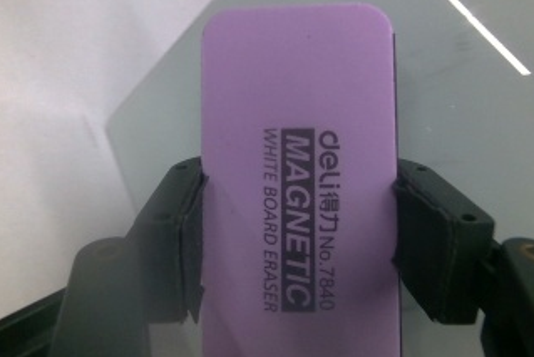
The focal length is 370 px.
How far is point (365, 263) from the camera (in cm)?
7.9
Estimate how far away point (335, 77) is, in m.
0.081
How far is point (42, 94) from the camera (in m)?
0.191
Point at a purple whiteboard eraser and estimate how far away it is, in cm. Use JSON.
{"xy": [302, 297], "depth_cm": 8.0}
